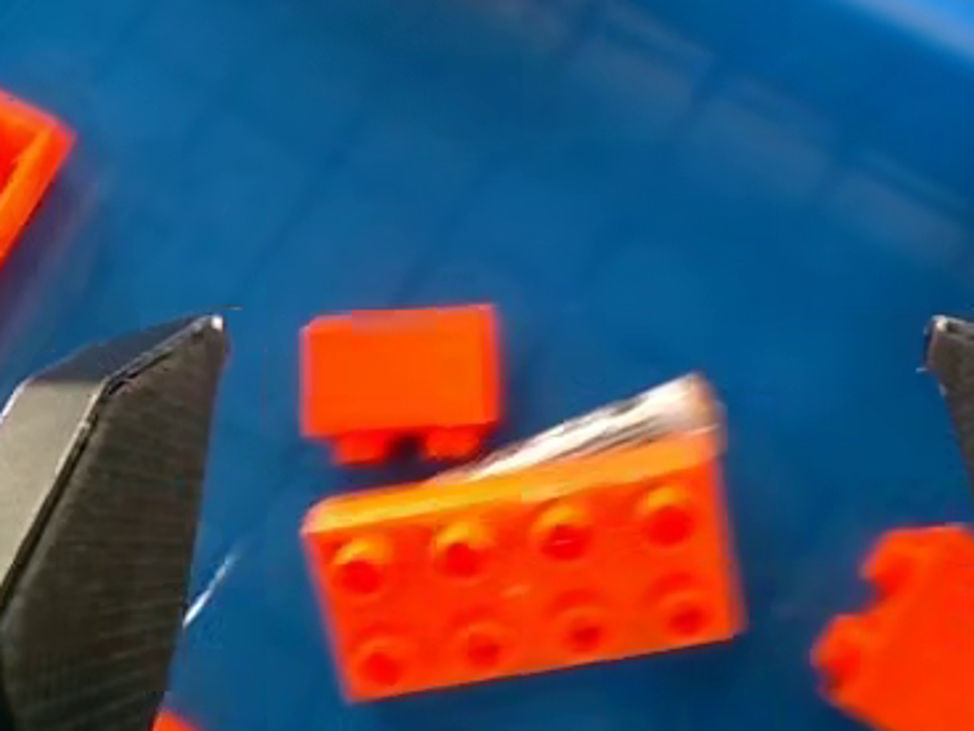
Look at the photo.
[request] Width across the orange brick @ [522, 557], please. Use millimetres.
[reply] 27 mm
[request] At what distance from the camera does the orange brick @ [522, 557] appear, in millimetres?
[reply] 146 mm
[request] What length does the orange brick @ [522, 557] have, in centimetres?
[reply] 5.8 cm
